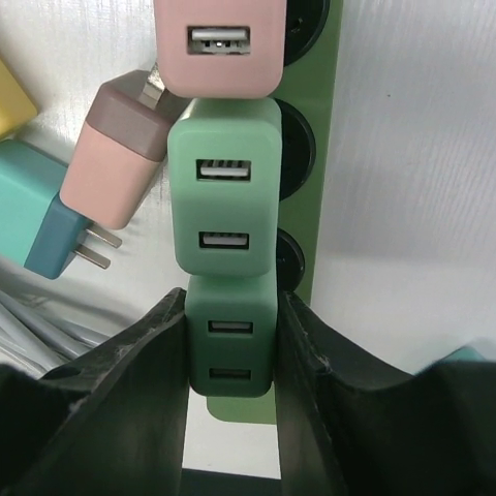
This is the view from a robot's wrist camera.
### If the teal plug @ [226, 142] and the green power strip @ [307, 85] traded places, would the teal plug then be on the left or right of the green power strip in the photo?
right

### Turning the picture a quarter turn counterclockwise, is the teal plug then below or above the green power strip?
below

